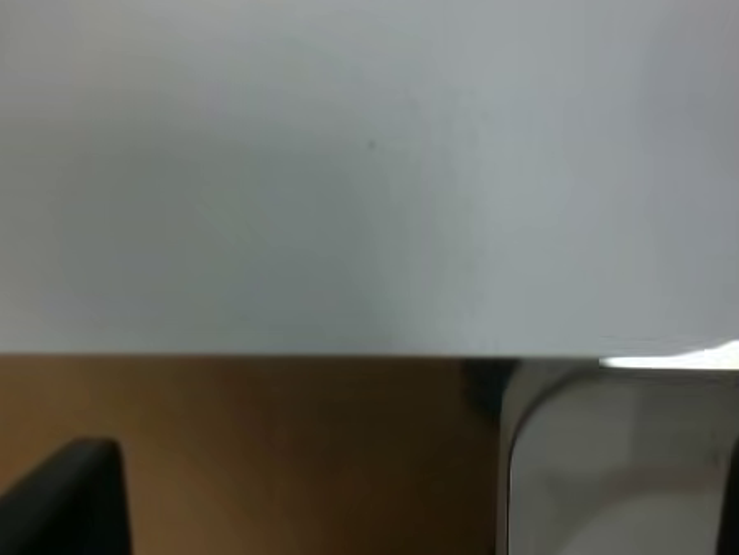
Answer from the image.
Q: please estimate depth for the point at [677, 353]
A: about 28.7 cm
Q: How far into the scene is the point at [492, 195], counting from the camera?
A: about 27.8 cm
Q: Depth estimate for the point at [565, 97], please.
A: about 27.1 cm
Q: For the log: distance between the point at [22, 303] and the point at [492, 195]?
A: about 14.5 cm
Q: Looking at this photo, what's the depth of the point at [22, 303]?
A: about 30.5 cm
Q: Estimate depth: the point at [336, 9].
A: about 27.2 cm
Q: Please tell me the depth of the point at [338, 97] as seen from the camera.
A: about 27.8 cm
